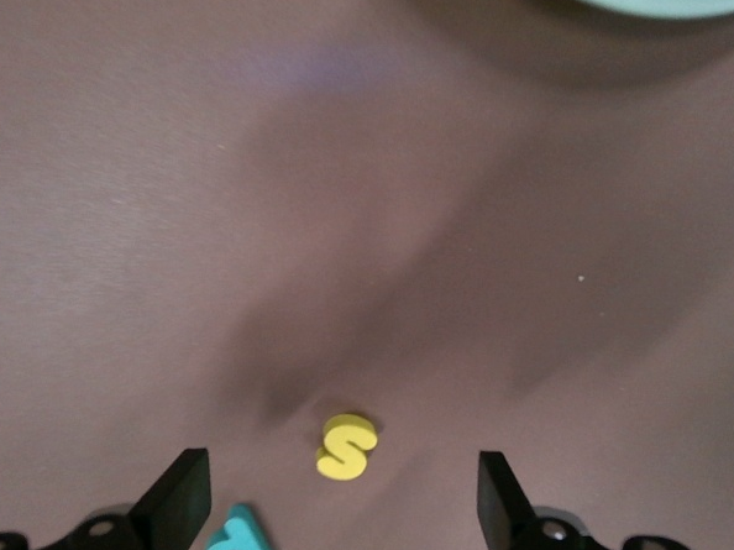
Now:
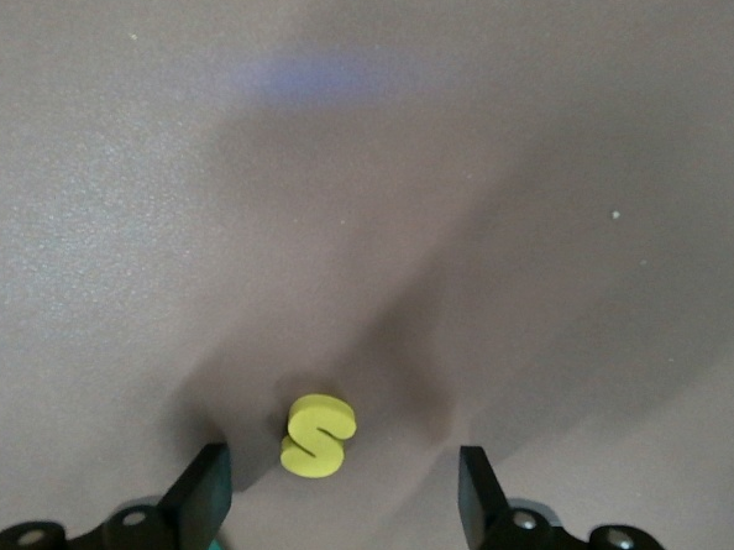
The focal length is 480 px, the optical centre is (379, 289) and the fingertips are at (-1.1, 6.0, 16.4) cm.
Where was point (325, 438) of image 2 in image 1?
[352, 449]
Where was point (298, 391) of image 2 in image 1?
[331, 410]
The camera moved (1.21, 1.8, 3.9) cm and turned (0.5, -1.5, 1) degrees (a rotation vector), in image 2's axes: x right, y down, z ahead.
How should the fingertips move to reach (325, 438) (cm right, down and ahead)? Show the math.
Match in image 1: (352, 449)
Lens distortion: small
With the camera's turn undone = (352, 449) rotated by (-0.5, 1.5, -1) degrees = (367, 454)
Parallax in x = 367 − 325 = 42 px
Pixels from centre = 367 − 379 = -12 px
Depth = (focal length × move right − pixels from centre × move ahead) / parallax = (480 × 1.21 − (-12) × 3.9) / 42 = (580.8 − (-46.8)) / 42 = 627.6 / 42 = 14.9 cm
Right of the camera = (x − centre x) × depth / focal length = (325 − 379) × 14.9 / 480 = -1.7 cm
Down from the camera = (y − centre y) × depth / focal length = (438 − 289) × 14.9 / 480 = 4.6 cm
From the fingertips = (right, down, depth) − fingertips = (-1.7, 4.6, 14.9) − (-1.1, 6.0, 16.4) = (-0.6, -1.4, -1.5) cm
Between the fingers? maybe
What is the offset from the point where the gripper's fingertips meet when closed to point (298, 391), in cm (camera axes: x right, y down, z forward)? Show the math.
Match in image 1: (331, 410)
Lens distortion: small
With the camera's turn undone = (331, 410) rotated by (-0.5, 1.5, -1) degrees = (346, 415)
Parallax in x = 346 − 298 = 48 px
Pixels from centre = 346 − 379 = -33 px
Depth = (focal length × move right − pixels from centre × move ahead) / parallax = (480 × 1.21 − (-33) × 3.9) / 48 = (580.8 − (-128.7)) / 48 = 709.5 / 48 = 14.8 cm
Right of the camera = (x − centre x) × depth / focal length = (298 − 379) × 14.8 / 480 = -2.5 cm
Down from the camera = (y − centre y) × depth / focal length = (391 − 289) × 14.8 / 480 = 3.1 cm
From the fingertips = (right, down, depth) − fingertips = (-2.5, 3.1, 14.8) − (-1.1, 6.0, 16.4) = (-1.4, -2.9, -1.6) cm
Between the fingers? no
